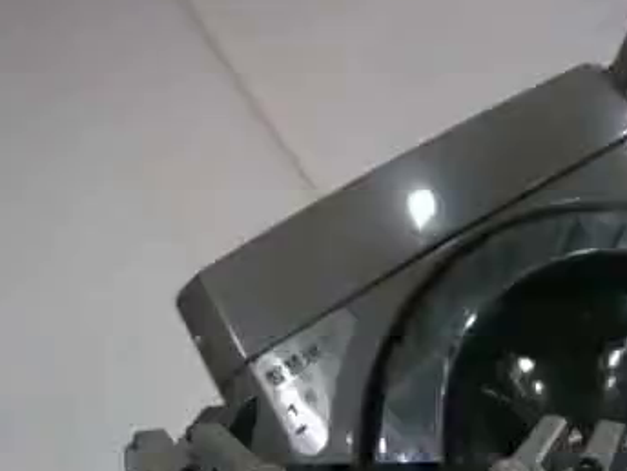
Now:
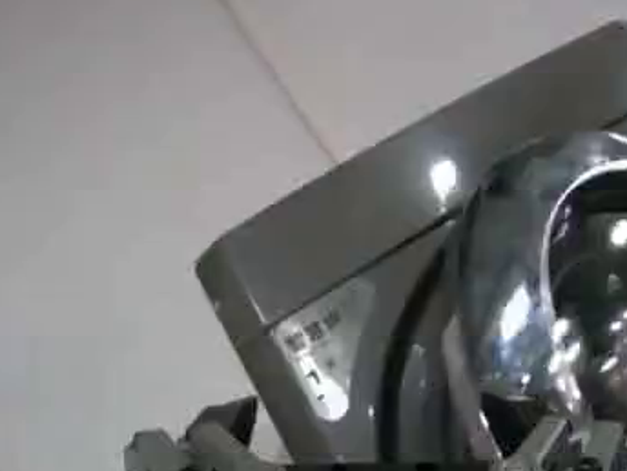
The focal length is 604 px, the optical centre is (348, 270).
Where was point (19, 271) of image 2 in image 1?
out of view
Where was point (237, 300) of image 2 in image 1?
[218, 334]
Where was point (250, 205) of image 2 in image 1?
[231, 233]
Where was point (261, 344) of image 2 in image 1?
[241, 378]
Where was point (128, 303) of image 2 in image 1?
[107, 332]
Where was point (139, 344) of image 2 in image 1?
[118, 372]
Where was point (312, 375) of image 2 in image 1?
[292, 408]
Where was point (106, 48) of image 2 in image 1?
[89, 76]
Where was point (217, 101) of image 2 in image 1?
[200, 130]
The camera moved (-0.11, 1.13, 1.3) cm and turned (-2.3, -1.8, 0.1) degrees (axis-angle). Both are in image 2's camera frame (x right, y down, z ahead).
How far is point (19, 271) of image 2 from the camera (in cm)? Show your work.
Match in image 1: out of view, so can't triangulate
Depth by eye ≈ 166.6 cm
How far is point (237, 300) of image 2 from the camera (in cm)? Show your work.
Match in image 1: (218, 334)
Lens distortion: small
Without the rotation = (218, 334) rotated by (2.3, 1.8, -0.1) degrees = (238, 309)
Shift in y = 309 − 300 = 9 px, too small to triangulate
Depth by eye ≈ 70.2 cm
